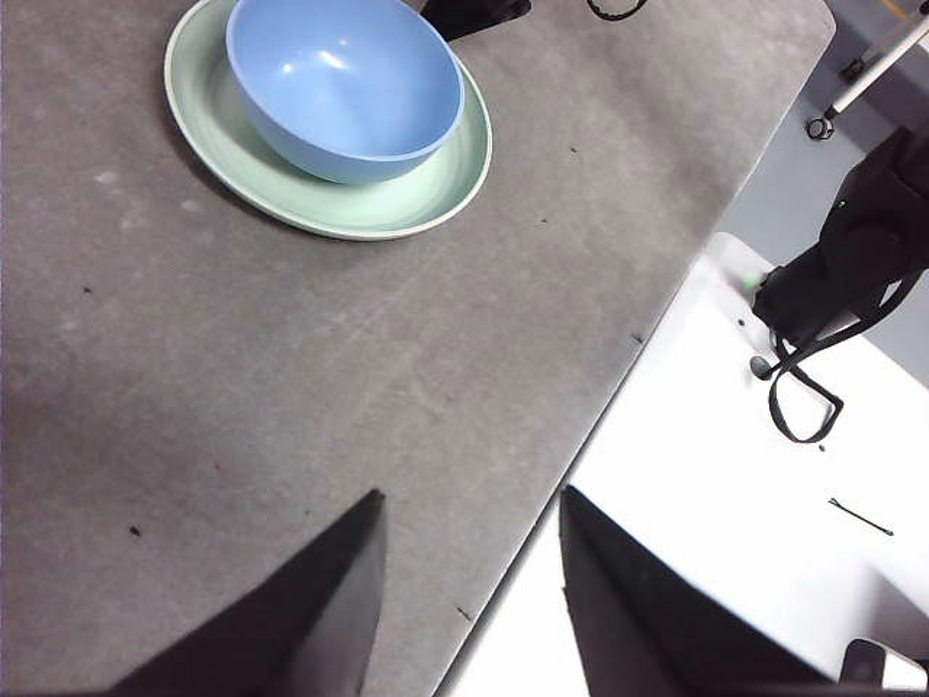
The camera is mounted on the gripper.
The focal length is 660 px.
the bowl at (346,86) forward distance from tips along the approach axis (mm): 366
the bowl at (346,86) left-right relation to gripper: left
